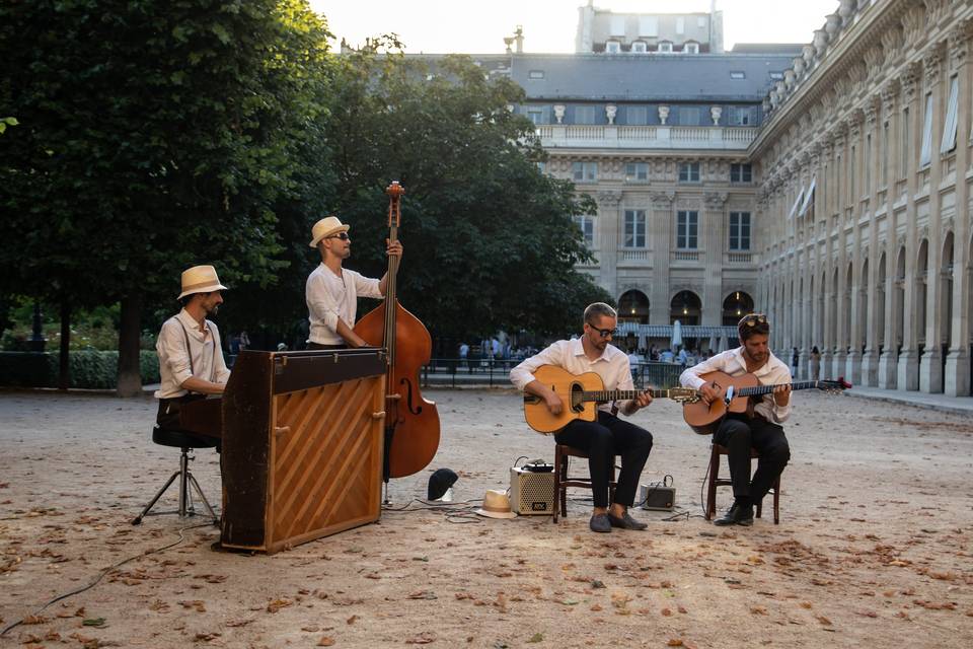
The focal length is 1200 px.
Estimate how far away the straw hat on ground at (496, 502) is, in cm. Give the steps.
Edges: (476, 513), (516, 513)
True size ≈ 28.8 cm
Apparent size = 516 − 476 = 40 px
Depth = focal length × true size ÷ apparent size = 1200 × 28.8 ÷ 40 = 864.0 cm
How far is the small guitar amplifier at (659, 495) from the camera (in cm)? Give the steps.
Edges: (639, 492), (675, 492)
True size ≈ 27.8 cm
Apparent size = 675 − 639 = 36 px
Depth = focal length × true size ÷ apparent size = 1200 × 27.8 ÷ 36 = 926.7 cm
